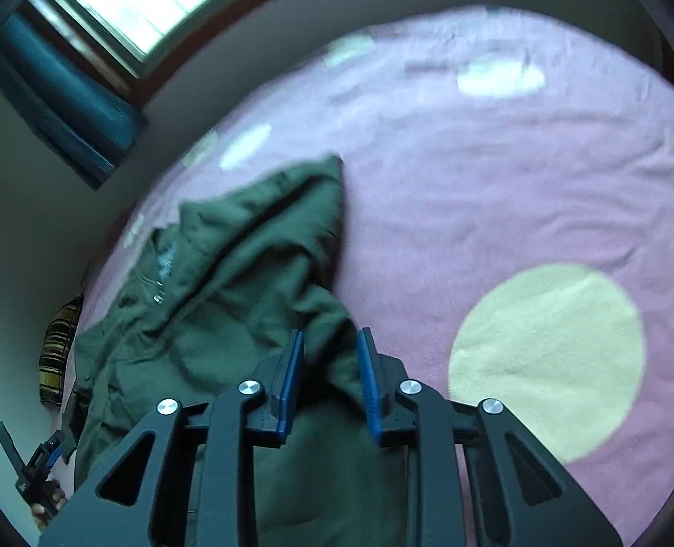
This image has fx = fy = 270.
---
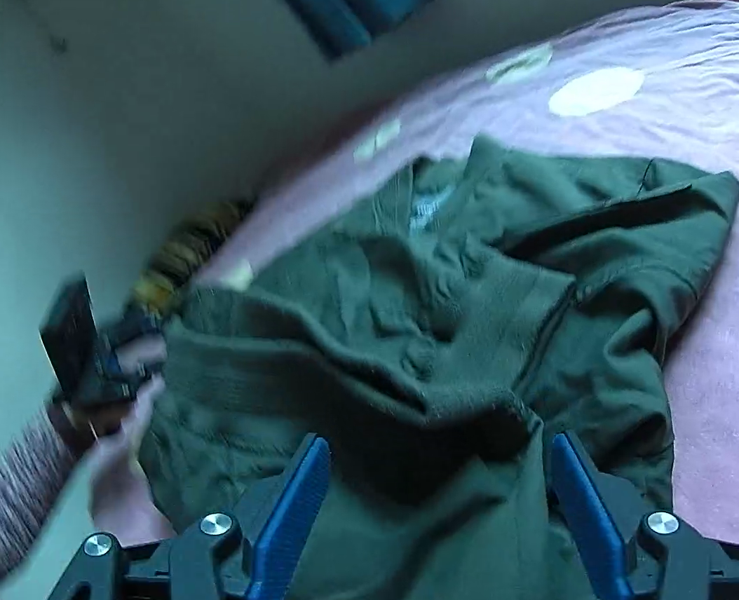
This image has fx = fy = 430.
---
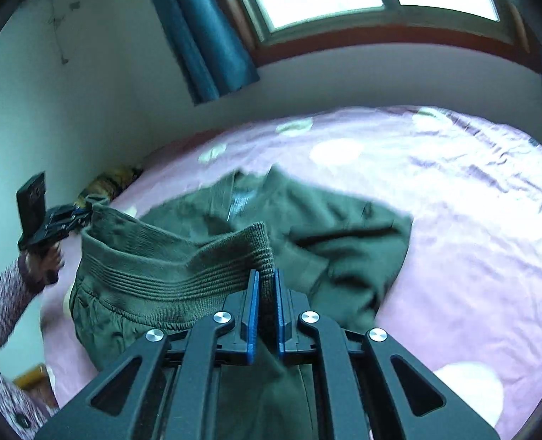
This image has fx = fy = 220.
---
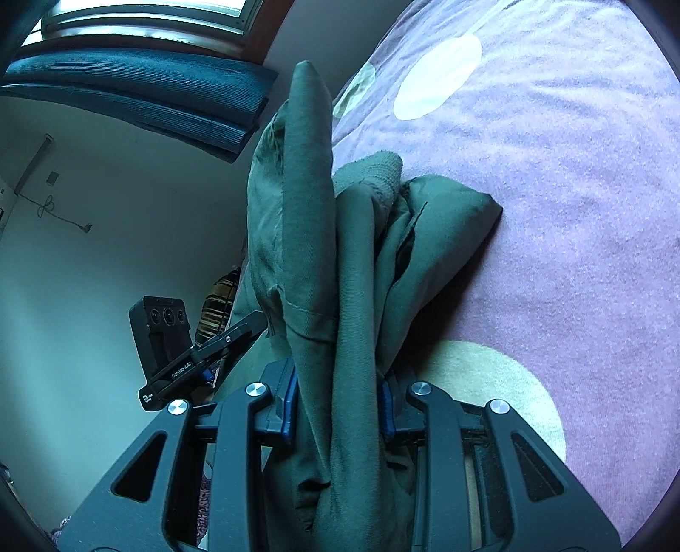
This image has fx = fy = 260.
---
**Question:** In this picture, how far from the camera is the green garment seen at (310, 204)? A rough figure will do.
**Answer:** 8 cm

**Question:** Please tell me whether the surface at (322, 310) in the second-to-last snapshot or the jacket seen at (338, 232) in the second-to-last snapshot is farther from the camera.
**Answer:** the jacket seen at (338, 232) in the second-to-last snapshot

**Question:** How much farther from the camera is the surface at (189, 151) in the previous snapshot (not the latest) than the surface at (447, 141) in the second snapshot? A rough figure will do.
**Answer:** 27 cm

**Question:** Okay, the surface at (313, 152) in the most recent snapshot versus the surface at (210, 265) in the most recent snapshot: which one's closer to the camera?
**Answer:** the surface at (313, 152) in the most recent snapshot

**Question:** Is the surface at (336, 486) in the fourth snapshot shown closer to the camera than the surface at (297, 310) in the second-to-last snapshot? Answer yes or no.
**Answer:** yes

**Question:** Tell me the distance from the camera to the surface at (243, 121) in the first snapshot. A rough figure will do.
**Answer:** 45 cm

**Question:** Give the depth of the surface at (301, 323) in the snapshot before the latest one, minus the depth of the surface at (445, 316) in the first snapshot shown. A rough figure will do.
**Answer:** -6 cm

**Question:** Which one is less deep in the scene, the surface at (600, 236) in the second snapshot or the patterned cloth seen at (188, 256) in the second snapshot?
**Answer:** the surface at (600, 236) in the second snapshot

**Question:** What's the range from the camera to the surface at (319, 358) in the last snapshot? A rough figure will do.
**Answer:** 8 cm

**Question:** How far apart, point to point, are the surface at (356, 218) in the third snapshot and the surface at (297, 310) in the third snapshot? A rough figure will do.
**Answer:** 19 cm

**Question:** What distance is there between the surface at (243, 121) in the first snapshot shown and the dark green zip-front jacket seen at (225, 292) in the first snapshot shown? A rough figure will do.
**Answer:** 42 cm

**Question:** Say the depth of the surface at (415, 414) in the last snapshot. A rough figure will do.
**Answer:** 7 cm

